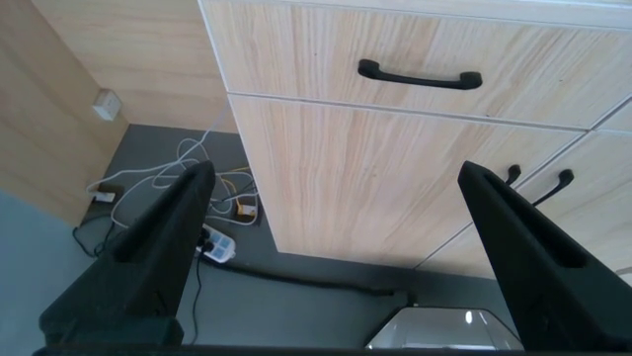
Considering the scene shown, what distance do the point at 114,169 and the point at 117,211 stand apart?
182mm

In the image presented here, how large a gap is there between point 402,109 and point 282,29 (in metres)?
0.190

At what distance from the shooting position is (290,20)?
1.124ft

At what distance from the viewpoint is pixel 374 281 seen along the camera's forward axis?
114.1cm

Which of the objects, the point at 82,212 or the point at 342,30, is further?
the point at 82,212

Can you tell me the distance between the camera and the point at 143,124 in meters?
1.378

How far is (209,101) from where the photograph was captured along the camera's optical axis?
120.8 cm

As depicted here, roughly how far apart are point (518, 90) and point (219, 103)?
1026mm

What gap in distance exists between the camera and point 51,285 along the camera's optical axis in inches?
43.55

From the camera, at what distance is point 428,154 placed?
20.91 inches

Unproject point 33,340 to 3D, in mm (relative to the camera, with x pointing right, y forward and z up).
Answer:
(-876, 1027, -486)

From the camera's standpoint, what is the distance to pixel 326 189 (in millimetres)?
679

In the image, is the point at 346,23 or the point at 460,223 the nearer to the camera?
the point at 346,23

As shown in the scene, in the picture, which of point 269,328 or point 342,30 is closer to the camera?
point 342,30

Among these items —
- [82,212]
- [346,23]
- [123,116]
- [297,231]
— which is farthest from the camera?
[123,116]

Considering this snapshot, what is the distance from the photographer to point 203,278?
1.137 metres

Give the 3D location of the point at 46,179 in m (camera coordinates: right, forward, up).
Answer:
(-0.855, 1.047, 0.017)

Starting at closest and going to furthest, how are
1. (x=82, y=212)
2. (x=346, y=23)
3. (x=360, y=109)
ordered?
(x=346, y=23) < (x=360, y=109) < (x=82, y=212)

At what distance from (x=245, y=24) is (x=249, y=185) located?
3.095 feet

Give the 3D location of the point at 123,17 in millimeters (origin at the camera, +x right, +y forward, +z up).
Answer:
(-548, 941, 484)

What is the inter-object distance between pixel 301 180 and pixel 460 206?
33.1 cm

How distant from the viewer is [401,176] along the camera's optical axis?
601 mm

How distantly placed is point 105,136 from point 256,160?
0.970 metres
